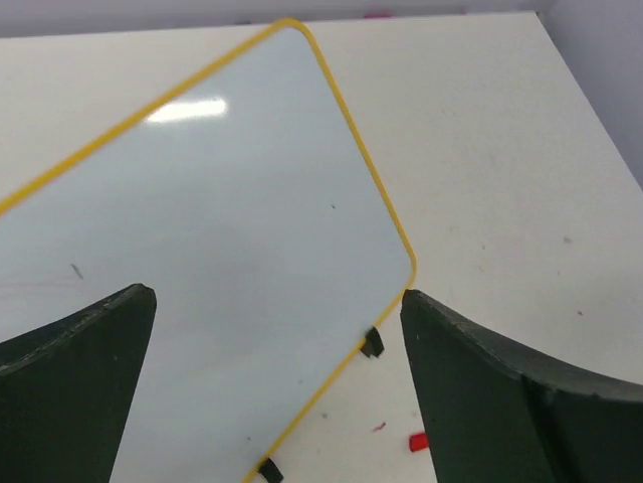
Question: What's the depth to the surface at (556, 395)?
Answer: approximately 64 mm

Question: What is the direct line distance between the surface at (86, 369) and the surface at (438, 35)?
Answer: approximately 699 mm

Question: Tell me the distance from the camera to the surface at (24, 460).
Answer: approximately 76 mm

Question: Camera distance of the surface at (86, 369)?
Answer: approximately 99 mm

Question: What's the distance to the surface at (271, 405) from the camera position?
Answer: approximately 358 mm

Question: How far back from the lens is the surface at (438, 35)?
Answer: approximately 665 mm

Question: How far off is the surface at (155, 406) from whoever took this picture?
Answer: approximately 300 mm

